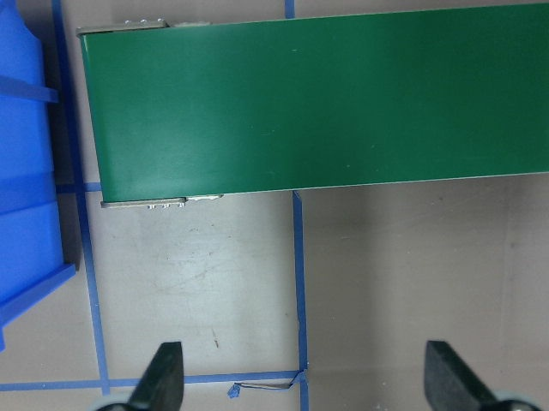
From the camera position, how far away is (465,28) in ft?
1.138

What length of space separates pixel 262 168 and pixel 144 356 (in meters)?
0.278

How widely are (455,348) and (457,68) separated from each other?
32.1 cm

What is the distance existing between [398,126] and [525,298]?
27.7 centimetres

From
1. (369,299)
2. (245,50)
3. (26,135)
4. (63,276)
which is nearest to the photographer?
(245,50)

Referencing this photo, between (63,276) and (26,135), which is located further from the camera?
(63,276)

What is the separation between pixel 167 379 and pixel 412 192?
37.1 cm

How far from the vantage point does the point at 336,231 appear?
44.7cm

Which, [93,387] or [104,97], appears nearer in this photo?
[104,97]

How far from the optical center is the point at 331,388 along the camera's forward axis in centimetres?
47.9

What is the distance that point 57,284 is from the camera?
16.12 inches

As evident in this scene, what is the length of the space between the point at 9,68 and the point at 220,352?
0.360m

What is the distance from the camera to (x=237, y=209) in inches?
17.36

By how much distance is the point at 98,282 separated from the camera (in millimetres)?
453

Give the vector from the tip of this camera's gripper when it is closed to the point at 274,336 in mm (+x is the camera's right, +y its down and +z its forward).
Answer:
(-16, 97, 307)

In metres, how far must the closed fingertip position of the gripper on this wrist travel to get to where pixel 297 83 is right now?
0.255

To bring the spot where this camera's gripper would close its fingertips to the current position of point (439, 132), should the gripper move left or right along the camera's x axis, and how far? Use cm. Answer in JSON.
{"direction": "right", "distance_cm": 13.5}

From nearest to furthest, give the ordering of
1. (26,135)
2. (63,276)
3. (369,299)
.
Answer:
(26,135) < (63,276) < (369,299)

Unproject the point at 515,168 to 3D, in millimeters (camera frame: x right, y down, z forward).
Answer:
(219, -34, 366)

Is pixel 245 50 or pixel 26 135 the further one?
pixel 26 135

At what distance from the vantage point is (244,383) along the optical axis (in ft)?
1.563

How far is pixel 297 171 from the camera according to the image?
14.36 inches

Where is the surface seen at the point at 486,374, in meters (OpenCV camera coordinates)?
(0.253, 0.207, 0.480)

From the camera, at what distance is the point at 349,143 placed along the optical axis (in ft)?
1.186

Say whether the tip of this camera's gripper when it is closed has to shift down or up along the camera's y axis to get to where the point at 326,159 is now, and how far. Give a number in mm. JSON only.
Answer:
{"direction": "up", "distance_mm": 100}

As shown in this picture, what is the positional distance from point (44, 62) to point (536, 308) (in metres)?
0.614

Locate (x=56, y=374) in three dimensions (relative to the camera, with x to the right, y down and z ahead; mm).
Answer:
(-265, 203, 471)
